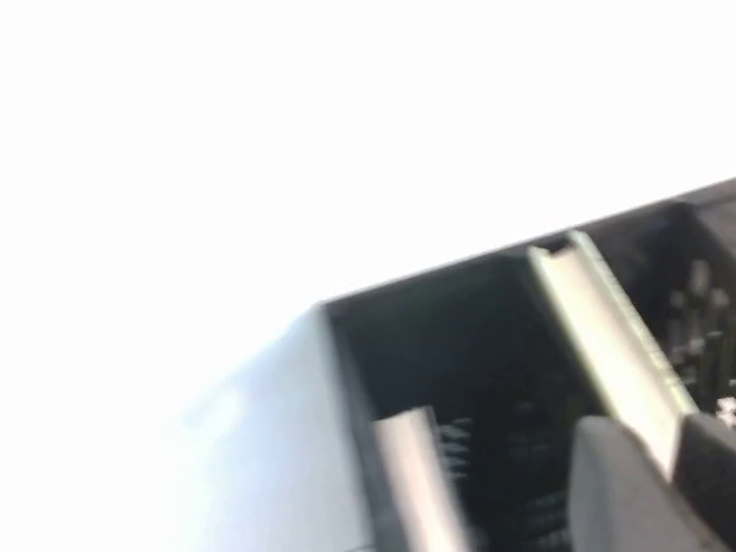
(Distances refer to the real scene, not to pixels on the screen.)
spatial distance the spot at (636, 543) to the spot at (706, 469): 1.4 inches
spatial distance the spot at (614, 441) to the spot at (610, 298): 7.9 inches
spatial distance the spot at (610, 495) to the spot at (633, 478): 0.2 inches
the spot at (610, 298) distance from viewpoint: 11.4 inches
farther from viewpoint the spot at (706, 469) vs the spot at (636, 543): the spot at (706, 469)
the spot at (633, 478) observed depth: 3.5 inches
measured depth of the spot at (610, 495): 3.3 inches
